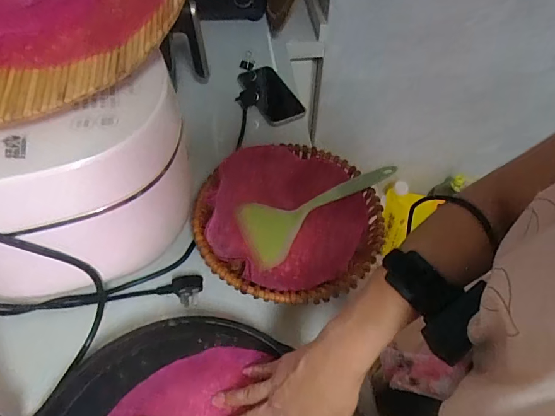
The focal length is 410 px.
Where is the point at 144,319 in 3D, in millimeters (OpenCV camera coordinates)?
(-166, 140, 537)

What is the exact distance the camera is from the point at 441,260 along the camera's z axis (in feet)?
1.146

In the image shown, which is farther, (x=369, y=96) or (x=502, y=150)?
(x=502, y=150)

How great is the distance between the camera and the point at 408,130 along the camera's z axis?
1.257m

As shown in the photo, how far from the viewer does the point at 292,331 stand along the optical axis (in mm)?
524

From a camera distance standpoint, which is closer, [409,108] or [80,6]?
[80,6]

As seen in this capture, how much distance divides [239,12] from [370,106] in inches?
17.17

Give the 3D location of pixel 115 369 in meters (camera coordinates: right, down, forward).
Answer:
(-0.170, 0.171, 0.454)

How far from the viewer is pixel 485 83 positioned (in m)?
1.138

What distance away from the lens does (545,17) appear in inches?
38.08

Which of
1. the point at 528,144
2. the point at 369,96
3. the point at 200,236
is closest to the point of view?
the point at 200,236

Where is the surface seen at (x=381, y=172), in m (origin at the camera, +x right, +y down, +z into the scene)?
(0.149, -0.051, 0.581)

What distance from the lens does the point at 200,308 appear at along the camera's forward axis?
546mm

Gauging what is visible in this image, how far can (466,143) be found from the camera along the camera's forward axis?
1.295 m

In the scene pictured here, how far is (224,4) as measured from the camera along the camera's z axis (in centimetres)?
95.3

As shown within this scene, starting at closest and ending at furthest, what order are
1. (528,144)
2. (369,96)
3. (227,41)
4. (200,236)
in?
(200,236)
(227,41)
(369,96)
(528,144)

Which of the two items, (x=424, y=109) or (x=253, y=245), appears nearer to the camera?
(x=253, y=245)

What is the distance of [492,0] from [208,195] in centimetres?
81.6

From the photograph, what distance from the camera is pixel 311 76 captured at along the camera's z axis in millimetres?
1040

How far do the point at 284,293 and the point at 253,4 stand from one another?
2.329 feet

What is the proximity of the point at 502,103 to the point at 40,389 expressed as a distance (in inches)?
50.57

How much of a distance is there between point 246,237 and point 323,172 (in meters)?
0.152

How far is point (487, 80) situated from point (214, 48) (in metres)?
0.753
